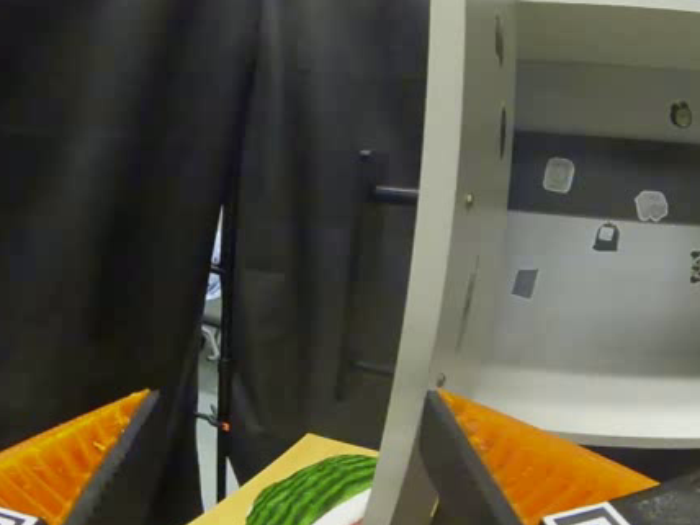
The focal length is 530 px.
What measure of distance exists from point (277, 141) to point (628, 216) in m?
0.547

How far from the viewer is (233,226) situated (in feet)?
2.717

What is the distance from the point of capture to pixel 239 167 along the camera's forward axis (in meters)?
0.813

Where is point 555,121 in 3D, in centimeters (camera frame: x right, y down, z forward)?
(27.8, -20.0, 63.7)

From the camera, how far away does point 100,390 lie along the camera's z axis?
0.633 m

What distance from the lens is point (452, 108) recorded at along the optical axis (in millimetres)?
187

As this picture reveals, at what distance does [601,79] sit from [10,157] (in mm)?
723

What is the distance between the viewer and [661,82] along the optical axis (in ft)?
1.851

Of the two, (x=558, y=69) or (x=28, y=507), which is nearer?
(x=28, y=507)

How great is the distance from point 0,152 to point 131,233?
0.731ft

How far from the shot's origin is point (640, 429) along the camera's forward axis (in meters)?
0.447

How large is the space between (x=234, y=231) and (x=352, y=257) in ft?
0.646

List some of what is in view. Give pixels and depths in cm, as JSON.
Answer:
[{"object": "melon-striped coaster", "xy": [311, 507], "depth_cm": 62.0}]

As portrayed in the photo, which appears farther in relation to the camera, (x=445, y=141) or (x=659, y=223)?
(x=659, y=223)

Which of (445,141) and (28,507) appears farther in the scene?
(445,141)

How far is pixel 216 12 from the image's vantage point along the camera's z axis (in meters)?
0.688

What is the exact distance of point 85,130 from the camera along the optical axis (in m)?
0.528

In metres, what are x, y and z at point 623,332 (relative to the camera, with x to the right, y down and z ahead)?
(0.378, 0.125, 0.654)
